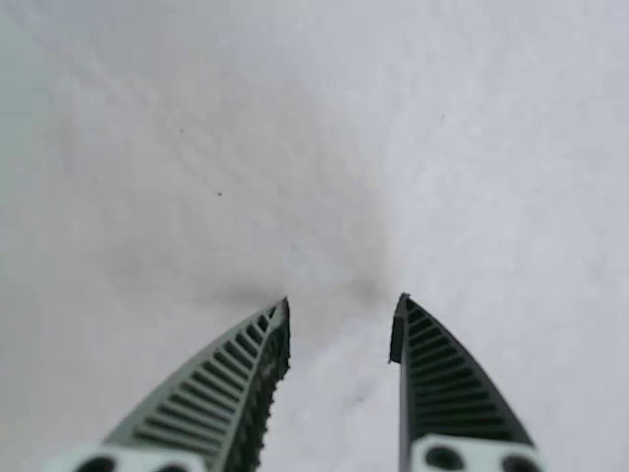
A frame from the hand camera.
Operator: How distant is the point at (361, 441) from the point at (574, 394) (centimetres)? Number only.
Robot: 7.4
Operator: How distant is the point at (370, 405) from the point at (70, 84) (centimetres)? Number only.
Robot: 13.7
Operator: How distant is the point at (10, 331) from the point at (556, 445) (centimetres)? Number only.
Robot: 18.5
